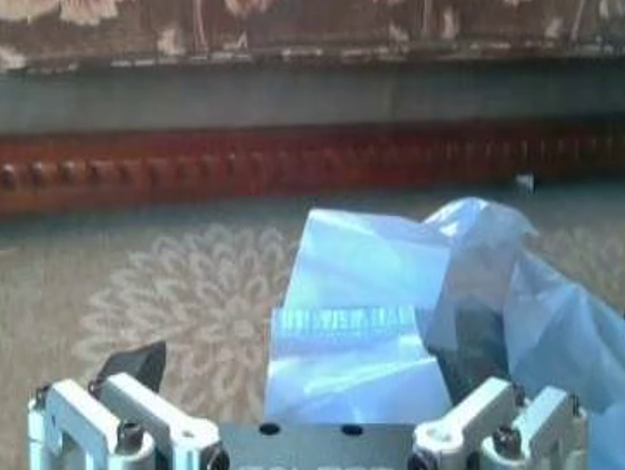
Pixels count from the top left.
Q: From where this photo was taken, how far away is the spot at pixel 138,234? Tell me briefly.
A: 91.2 centimeters, roughly.
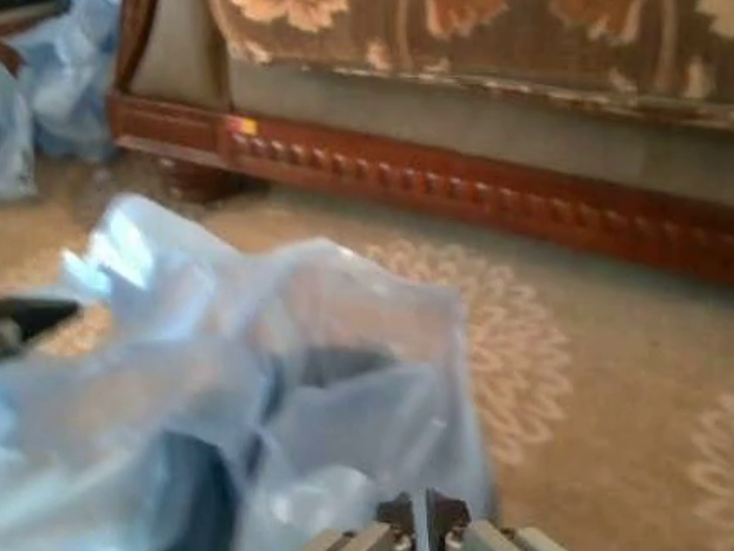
Q: From where this photo was taken, how far away is the spot at pixel 578,279? Tell me briefly.
A: 91.8 centimeters, roughly.
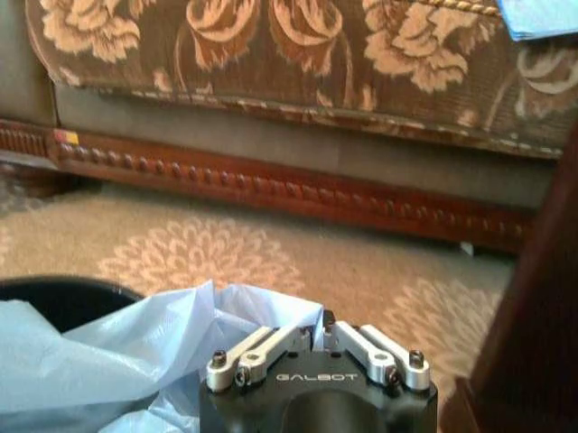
Q: From where this photo was taken, how far away is the spot at pixel 45,241? Tell me briefly.
A: 65.8 centimeters, roughly.
